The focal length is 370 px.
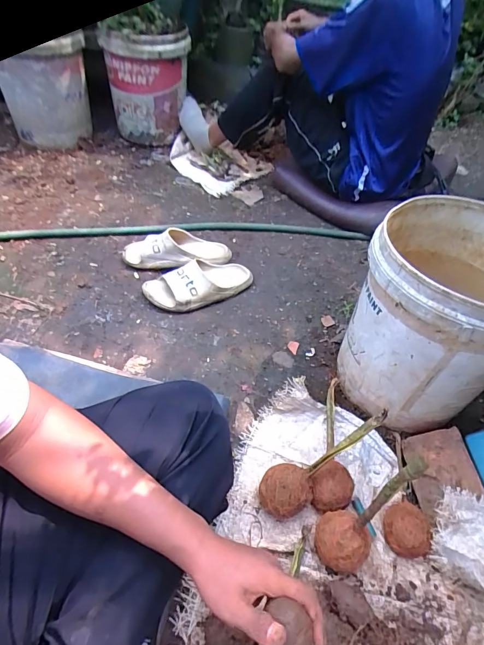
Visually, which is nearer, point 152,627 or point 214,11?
point 152,627

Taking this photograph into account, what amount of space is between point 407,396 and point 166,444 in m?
0.451

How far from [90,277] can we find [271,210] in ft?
2.154

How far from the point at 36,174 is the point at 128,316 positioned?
75.8cm

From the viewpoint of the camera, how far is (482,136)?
1839mm

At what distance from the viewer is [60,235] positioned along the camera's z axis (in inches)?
42.45

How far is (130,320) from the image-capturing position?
886mm

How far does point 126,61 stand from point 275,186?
627mm

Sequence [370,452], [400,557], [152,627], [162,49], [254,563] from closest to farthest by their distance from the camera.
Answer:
[254,563] < [152,627] < [400,557] < [370,452] < [162,49]

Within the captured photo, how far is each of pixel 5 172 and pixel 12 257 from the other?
47.9 centimetres

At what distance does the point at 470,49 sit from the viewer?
2.023 m

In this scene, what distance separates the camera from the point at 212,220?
116.8 cm

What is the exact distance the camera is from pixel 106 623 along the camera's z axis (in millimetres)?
410

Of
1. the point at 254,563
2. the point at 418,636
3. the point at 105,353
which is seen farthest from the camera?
the point at 105,353

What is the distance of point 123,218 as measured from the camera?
1166 millimetres

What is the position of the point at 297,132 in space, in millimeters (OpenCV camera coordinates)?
(169, -580, 1142)

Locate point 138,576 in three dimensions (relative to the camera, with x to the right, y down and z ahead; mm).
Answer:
(-117, 288, 424)

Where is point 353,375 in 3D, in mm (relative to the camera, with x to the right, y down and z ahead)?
(227, 108, 762)

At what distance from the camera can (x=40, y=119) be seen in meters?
1.317

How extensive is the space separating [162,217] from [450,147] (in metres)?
1.389

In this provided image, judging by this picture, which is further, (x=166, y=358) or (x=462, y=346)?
(x=166, y=358)

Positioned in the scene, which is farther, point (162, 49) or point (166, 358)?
point (162, 49)

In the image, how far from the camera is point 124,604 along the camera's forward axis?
16.40 inches
